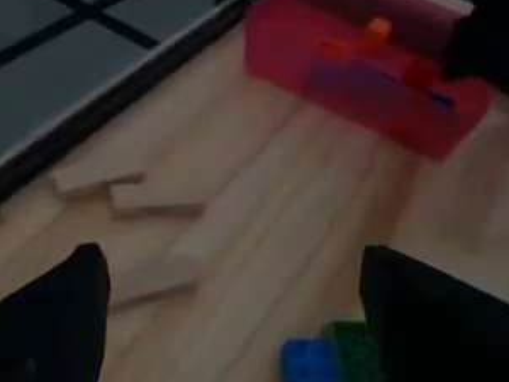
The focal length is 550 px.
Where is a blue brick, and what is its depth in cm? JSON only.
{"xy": [307, 360], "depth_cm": 37.1}
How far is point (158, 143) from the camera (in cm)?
51.8
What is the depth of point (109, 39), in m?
2.07
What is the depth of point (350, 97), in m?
0.56
